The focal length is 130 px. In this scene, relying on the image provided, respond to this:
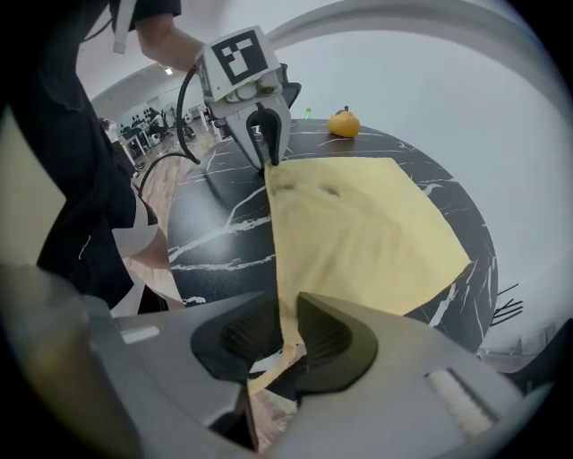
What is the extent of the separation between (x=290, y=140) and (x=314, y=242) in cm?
30.2

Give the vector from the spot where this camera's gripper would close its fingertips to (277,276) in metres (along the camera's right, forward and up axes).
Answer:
(-0.004, 0.011, 0.007)

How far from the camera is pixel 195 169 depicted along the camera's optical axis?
0.806 feet

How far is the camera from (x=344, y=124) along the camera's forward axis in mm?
315

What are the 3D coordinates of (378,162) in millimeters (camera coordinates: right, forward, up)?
(199, 253, 142)

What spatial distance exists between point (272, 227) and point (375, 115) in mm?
935

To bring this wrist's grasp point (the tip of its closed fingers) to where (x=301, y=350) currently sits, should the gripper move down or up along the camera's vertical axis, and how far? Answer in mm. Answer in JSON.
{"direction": "down", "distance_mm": 61}

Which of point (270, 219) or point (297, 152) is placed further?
point (297, 152)

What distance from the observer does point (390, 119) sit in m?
0.530

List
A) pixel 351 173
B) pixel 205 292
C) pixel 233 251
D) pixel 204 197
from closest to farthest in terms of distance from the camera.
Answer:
pixel 205 292 → pixel 233 251 → pixel 204 197 → pixel 351 173

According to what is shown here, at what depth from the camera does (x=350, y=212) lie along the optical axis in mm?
164

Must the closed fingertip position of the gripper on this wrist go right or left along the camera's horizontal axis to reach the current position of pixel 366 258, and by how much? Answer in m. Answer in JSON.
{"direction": "right", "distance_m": 0.086}

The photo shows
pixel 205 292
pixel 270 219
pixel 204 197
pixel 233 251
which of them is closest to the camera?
pixel 205 292

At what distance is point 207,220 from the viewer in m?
0.159

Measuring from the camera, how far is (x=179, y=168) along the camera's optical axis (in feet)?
5.785

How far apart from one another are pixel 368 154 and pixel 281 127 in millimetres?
225

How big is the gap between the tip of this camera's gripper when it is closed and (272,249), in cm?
4.2

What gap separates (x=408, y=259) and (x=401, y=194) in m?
0.129

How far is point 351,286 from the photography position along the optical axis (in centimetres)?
11.0

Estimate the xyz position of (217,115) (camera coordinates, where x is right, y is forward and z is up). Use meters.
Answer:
(-0.091, 0.130, 0.141)

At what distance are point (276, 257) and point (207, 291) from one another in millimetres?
74

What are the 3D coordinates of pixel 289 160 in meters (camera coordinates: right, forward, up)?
(0.001, 0.246, 0.126)

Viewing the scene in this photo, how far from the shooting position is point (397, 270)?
0.115 meters

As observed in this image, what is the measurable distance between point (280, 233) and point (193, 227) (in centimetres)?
11.5

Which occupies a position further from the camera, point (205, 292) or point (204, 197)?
point (204, 197)

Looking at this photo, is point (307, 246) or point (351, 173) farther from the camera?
point (351, 173)

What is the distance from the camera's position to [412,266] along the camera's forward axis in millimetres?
115
